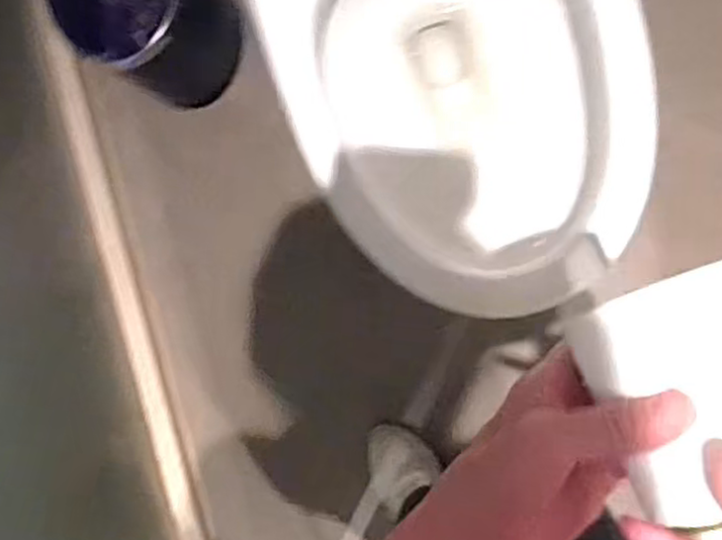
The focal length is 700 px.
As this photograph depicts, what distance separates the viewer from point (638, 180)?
67.8 cm

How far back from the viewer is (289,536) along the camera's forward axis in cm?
119.4

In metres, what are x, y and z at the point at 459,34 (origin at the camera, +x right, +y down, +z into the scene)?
(0.125, -0.302, 0.881)

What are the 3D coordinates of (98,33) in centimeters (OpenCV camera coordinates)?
(-38.7, -34.9, 99.3)

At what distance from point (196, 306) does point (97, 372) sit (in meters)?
0.195

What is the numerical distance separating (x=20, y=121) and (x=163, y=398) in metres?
0.486

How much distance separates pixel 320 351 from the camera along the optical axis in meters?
1.218

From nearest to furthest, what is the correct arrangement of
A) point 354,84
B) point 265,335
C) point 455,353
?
point 354,84 → point 455,353 → point 265,335

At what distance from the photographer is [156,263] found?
1.151 m

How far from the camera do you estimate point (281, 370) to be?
1.201m

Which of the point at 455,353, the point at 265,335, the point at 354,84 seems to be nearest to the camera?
the point at 354,84

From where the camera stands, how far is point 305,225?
1176 millimetres

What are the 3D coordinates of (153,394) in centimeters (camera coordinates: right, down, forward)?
(-33.5, 19.9, 112.7)

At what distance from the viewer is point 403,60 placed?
0.876m

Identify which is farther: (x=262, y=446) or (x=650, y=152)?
(x=262, y=446)

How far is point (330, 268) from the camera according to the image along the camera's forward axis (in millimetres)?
1205

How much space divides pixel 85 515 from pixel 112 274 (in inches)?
14.21

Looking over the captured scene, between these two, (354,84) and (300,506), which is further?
(300,506)

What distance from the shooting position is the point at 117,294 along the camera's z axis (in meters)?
1.106

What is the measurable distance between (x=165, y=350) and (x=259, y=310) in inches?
6.53

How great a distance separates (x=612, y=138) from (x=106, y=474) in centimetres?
80.4

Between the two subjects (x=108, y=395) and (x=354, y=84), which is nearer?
(x=354, y=84)

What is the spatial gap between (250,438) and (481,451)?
2.907ft
